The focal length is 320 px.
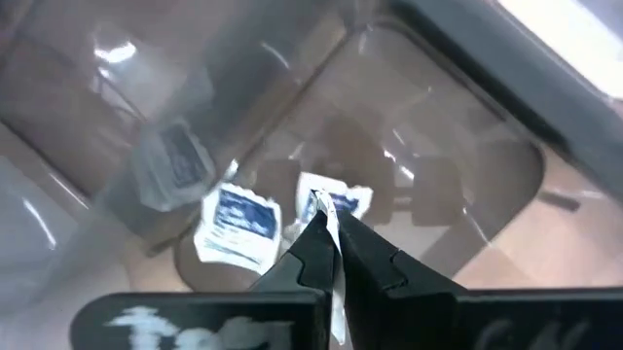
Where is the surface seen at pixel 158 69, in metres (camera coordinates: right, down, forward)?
(-0.080, -0.054, 0.165)

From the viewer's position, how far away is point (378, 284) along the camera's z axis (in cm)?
6.1

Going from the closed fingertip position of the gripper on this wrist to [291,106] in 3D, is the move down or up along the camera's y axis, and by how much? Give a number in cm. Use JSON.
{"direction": "up", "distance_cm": 5.2}

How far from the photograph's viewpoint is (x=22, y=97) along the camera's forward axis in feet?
0.571

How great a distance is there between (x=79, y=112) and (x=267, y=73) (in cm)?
10.7

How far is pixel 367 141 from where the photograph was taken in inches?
6.16

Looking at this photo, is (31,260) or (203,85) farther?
(31,260)

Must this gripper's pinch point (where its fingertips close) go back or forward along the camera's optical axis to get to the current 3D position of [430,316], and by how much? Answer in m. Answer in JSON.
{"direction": "back", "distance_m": 0.068}

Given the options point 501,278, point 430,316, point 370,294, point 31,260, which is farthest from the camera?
point 31,260

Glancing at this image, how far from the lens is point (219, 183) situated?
0.165m

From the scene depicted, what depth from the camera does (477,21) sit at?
0.404 ft

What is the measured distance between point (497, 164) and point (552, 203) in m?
0.031

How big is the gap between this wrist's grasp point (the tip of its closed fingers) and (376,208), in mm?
55

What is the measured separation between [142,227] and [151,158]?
3.9cm

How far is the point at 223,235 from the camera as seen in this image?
0.164 m

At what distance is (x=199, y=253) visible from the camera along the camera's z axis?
0.547 feet

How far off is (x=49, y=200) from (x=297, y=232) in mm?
143

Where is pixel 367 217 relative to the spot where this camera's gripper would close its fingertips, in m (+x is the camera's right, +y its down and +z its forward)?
(0.019, 0.004, 0.051)

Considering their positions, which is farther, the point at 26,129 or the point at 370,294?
the point at 26,129

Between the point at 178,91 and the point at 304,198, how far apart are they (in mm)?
86

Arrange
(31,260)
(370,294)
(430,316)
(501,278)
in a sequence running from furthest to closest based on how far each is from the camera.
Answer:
(31,260) → (501,278) → (370,294) → (430,316)

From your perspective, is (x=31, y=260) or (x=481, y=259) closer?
(x=481, y=259)

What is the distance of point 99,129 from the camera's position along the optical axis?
17.2cm

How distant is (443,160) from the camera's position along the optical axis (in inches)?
6.05

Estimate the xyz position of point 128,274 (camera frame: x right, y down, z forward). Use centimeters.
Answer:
(-10.4, 5.8, 17.9)

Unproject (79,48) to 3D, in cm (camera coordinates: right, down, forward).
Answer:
(-12.4, -6.7, 16.8)

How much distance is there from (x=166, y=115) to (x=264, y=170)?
0.060 metres
